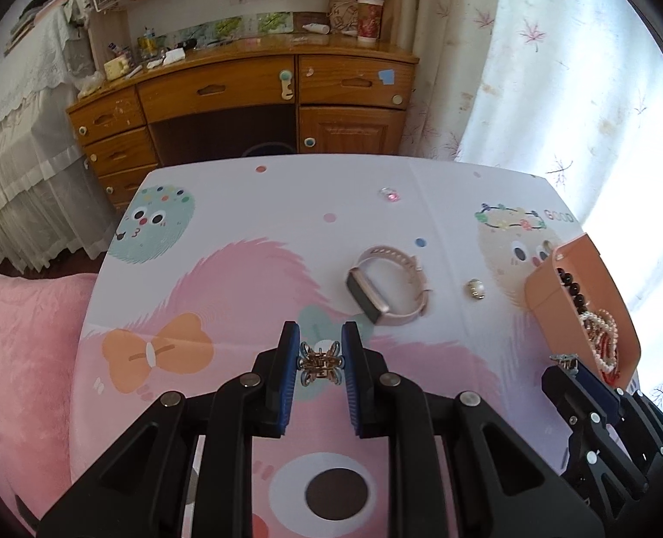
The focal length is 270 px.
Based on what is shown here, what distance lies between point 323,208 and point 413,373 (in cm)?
17.6

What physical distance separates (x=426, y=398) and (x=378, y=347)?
0.122 metres

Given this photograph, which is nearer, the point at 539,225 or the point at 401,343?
the point at 401,343

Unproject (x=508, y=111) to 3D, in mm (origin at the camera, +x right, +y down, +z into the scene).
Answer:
(352, -301, 362)

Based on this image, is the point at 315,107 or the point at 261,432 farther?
the point at 315,107

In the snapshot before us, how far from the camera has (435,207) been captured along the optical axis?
27.6cm

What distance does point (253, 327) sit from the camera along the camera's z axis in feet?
0.624

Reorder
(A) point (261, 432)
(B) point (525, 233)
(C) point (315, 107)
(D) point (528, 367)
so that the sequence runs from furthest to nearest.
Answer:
(C) point (315, 107)
(B) point (525, 233)
(D) point (528, 367)
(A) point (261, 432)

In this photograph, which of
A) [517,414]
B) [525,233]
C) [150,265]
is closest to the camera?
[517,414]

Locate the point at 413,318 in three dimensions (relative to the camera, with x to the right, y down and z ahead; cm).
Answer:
(6.3, 3.9, 19.7)

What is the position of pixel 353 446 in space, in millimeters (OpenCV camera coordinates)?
(16, 118, 147)

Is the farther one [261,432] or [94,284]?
[94,284]

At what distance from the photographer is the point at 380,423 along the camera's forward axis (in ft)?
0.216

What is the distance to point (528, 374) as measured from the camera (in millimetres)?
173

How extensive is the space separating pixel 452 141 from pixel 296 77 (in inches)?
17.88

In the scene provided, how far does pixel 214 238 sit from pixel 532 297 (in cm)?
31.6

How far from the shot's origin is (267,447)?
0.469 ft

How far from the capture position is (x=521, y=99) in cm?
33.1

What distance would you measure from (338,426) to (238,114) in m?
0.823

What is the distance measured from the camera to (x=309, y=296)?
0.683ft

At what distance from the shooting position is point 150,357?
0.166 m

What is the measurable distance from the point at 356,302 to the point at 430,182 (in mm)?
192

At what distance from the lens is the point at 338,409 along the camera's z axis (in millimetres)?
162
